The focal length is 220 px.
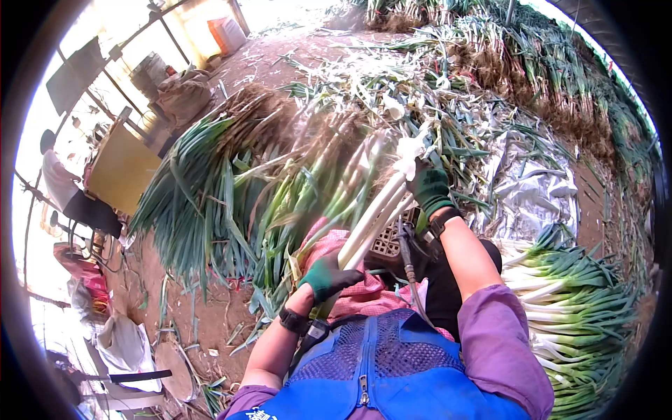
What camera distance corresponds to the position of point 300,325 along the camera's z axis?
360 mm

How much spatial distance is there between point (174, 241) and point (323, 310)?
2.360 feet

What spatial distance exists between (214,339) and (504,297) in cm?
127.7

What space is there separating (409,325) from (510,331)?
0.525 ft

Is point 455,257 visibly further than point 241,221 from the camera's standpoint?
No

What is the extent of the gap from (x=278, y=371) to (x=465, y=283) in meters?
0.39

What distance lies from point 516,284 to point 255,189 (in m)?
1.11

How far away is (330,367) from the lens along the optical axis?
0.24m

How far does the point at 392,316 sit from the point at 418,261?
0.42 m

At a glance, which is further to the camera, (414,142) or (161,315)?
(161,315)

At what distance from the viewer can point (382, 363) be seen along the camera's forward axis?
230 mm

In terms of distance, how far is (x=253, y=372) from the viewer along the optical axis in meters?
0.30

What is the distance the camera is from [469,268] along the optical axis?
0.33 m

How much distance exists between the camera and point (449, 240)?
38.0 centimetres

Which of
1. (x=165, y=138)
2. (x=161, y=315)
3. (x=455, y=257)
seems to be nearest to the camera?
(x=455, y=257)

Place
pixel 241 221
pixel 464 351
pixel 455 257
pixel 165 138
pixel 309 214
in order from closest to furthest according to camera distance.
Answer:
1. pixel 464 351
2. pixel 455 257
3. pixel 309 214
4. pixel 241 221
5. pixel 165 138

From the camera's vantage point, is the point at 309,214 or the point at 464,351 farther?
the point at 309,214

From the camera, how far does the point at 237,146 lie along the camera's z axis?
0.85 meters

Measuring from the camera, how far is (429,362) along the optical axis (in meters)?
0.23

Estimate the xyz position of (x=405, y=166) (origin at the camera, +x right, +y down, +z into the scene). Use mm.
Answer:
(145, -110, 454)

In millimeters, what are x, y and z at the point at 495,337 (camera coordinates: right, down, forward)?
(197, 154, 187)

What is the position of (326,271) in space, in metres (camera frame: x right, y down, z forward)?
(-0.027, 0.106, 0.403)

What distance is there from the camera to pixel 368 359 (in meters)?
0.24
